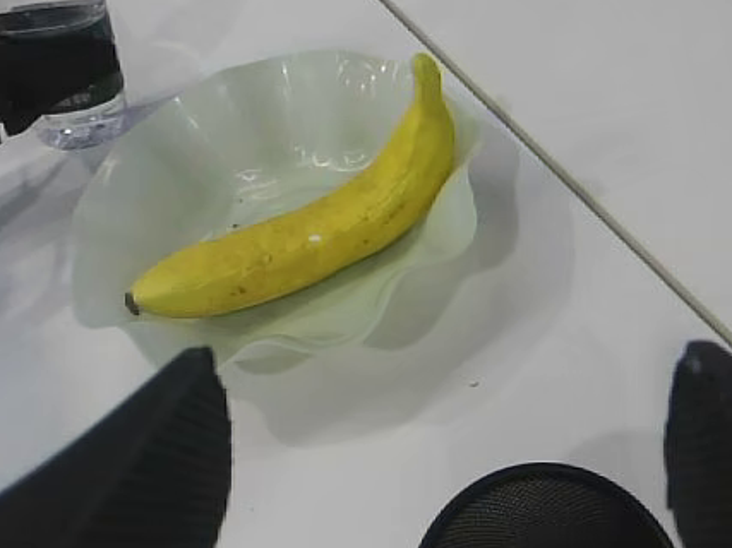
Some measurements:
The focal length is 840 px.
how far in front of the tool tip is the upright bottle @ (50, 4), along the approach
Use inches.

14.8 in

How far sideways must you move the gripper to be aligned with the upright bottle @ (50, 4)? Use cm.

left by 20.9 cm

